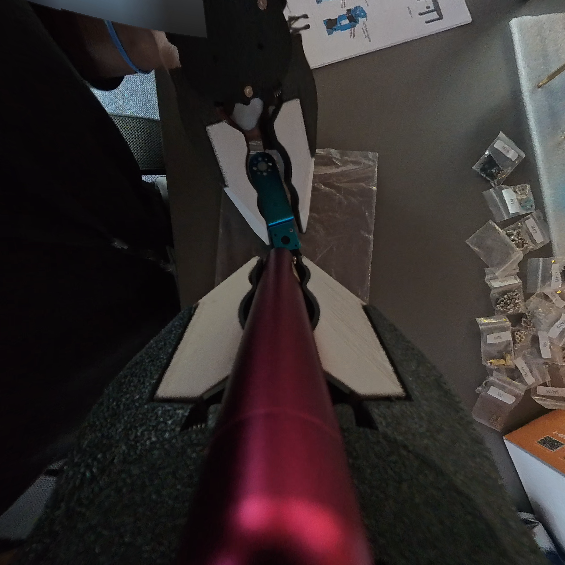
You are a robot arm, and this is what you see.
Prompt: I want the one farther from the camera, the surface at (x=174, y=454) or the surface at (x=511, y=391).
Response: the surface at (x=511, y=391)

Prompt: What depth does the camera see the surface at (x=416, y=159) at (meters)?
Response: about 0.28 m

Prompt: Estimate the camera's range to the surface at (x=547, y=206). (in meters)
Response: about 0.28 m

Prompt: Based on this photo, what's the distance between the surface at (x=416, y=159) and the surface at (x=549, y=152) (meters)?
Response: about 0.16 m

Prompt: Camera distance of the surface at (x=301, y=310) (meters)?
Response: about 0.08 m

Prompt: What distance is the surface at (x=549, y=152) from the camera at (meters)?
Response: about 0.28 m

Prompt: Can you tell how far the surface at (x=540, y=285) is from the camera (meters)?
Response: about 0.28 m

